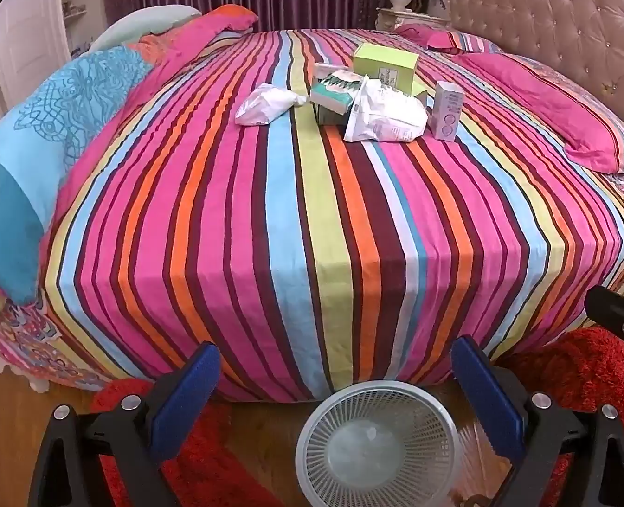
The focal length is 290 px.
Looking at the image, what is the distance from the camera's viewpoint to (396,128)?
314 millimetres

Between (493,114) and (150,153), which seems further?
(493,114)

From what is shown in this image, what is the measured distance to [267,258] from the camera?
237 mm

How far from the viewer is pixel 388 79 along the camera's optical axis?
1.019 ft

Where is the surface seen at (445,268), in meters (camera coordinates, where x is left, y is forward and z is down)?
(-0.119, 0.237, 0.013)

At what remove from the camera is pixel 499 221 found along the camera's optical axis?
250mm

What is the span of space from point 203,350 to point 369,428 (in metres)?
0.557

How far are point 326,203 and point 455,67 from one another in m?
0.813

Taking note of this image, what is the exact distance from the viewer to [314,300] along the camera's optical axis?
24.4 centimetres

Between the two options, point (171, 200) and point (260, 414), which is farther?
point (260, 414)

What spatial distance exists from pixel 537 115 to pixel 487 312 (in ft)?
1.850

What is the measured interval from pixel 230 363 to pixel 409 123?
1.174 ft

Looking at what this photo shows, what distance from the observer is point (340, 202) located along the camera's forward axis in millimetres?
263

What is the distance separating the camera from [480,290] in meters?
0.248

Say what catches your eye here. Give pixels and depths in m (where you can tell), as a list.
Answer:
- upright pale lilac carton (447, 111): 0.304 m
- pale grey plastic mesh wastebasket (377, 433)
- crumpled white paper wad (268, 104): 0.347 m
- open lime-green cardboard box (385, 65): 0.295 m

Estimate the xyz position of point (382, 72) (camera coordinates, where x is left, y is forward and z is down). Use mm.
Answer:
(-84, 306, -234)

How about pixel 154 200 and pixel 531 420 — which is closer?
pixel 531 420

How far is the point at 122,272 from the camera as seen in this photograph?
23.5 cm
